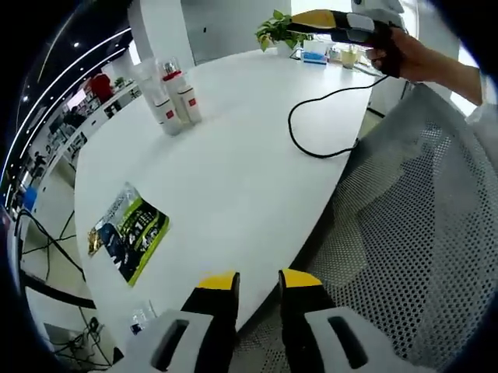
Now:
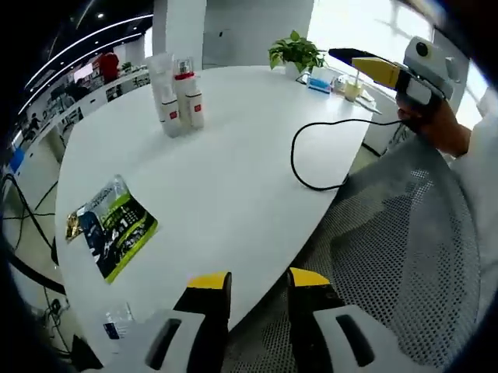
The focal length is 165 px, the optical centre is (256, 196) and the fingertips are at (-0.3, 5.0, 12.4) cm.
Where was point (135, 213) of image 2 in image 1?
[148, 214]
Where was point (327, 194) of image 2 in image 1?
[336, 162]
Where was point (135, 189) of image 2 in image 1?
[144, 193]
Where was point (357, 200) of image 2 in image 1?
[369, 164]
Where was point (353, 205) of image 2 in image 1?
[366, 169]
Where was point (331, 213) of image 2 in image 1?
[344, 182]
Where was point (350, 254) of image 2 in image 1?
[374, 222]
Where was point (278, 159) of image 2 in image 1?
[280, 136]
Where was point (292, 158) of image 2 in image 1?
[292, 132]
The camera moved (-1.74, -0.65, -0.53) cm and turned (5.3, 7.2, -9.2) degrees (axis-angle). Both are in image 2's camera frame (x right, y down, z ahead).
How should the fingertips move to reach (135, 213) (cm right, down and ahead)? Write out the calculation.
Match in image 1: (148, 214)
Lens distortion: too large to triangulate
Depth ~ 18.0 cm
Right of the camera ~ -16.5 cm
Down from the camera ~ 2.3 cm
Offset = (right, down, depth) - fingertips = (-16.5, 2.3, 18.0) - (-0.3, 5.0, 12.4) = (-16.2, -2.7, 5.6) cm
Between the fingers? no
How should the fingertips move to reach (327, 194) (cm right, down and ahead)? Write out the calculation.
Match in image 1: (336, 162)
Lens distortion: too large to triangulate
Depth ~ 24.7 cm
Right of the camera ~ 11.3 cm
Down from the camera ~ -0.3 cm
Offset = (right, down, depth) - fingertips = (11.3, -0.3, 24.7) - (-0.3, 5.0, 12.4) = (11.6, -5.3, 12.3) cm
Between the fingers? no
